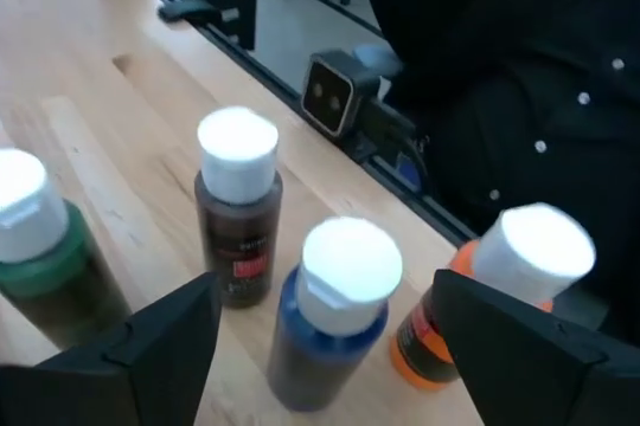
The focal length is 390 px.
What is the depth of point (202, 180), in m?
0.143
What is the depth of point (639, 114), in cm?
45.1
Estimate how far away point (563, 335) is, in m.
0.067
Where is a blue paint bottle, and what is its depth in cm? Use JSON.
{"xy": [343, 282], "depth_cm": 9.6}
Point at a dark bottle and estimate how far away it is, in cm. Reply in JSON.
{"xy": [237, 179], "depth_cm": 12.7}
